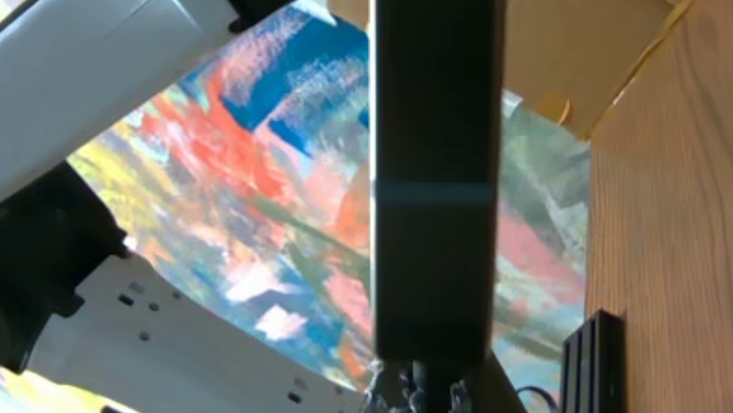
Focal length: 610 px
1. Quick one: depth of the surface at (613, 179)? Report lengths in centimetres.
64
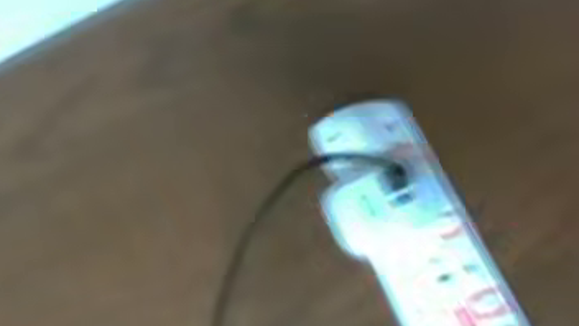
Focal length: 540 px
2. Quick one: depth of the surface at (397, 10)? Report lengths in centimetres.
46
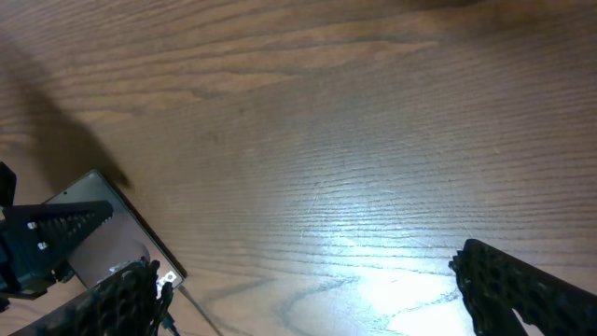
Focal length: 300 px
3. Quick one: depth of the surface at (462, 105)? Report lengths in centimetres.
21
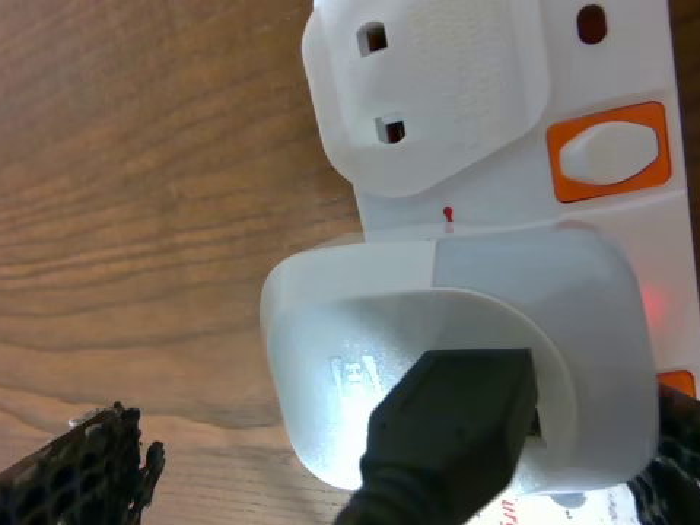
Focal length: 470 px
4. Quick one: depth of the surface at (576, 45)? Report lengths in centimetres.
8
